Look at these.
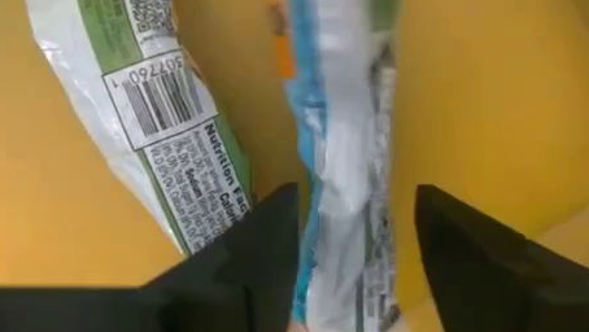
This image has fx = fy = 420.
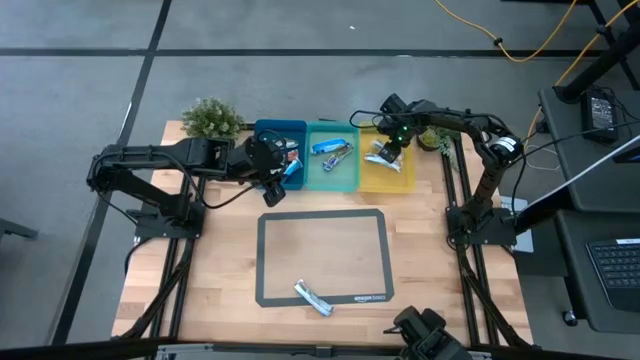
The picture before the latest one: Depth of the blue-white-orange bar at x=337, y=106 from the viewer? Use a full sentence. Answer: Measured from the camera, the blue-white-orange bar at x=337, y=106 is 10.0 centimeters away.
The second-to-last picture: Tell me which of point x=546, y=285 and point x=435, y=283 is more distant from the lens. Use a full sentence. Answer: Between point x=435, y=283 and point x=546, y=285, the one that lies farther from the camera is point x=435, y=283.
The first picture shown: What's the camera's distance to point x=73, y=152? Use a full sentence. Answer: Point x=73, y=152 sits 13.9 centimeters from the camera.
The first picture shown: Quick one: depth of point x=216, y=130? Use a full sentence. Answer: The camera is separated from point x=216, y=130 by 11.1 centimeters.
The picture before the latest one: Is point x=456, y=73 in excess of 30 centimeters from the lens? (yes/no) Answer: No.
